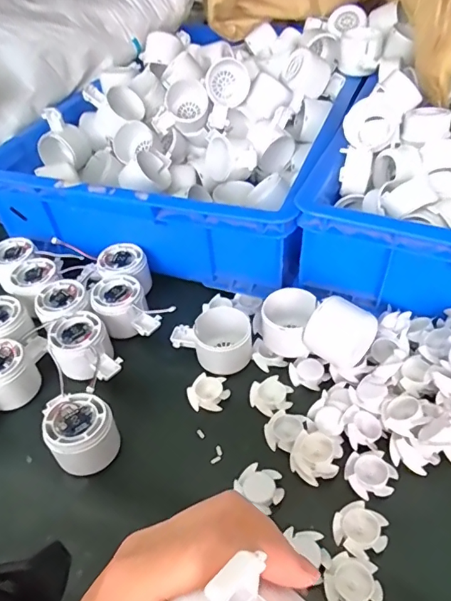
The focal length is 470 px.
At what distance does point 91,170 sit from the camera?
693mm

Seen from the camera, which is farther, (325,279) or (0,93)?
(0,93)

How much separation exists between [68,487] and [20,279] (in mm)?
256

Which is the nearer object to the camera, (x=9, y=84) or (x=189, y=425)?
(x=189, y=425)

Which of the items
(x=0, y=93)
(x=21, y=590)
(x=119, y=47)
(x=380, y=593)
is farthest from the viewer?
(x=119, y=47)

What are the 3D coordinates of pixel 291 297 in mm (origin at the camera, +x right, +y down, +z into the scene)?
(68, -2, 481)

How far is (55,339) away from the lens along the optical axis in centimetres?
47.1

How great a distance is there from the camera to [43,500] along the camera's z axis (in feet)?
1.317

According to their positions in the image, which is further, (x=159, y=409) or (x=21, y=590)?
(x=159, y=409)

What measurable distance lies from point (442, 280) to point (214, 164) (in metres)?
0.355

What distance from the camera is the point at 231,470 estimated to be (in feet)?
1.325

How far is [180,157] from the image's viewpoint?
0.727 metres

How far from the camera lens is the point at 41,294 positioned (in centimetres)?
51.9

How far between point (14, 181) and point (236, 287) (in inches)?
12.13

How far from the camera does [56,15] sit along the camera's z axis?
0.720 meters

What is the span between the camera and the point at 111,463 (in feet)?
1.379

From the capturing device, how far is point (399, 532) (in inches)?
14.00

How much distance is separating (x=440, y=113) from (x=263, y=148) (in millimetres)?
220

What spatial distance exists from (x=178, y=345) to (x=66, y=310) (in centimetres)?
12.6

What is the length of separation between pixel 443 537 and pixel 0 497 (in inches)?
14.84

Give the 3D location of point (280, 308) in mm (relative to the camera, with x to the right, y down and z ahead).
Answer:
(56, 10, 482)

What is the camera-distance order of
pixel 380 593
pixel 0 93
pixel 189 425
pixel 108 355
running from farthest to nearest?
pixel 0 93 > pixel 108 355 > pixel 189 425 > pixel 380 593

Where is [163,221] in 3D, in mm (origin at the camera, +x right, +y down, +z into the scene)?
(-69, -86, 526)
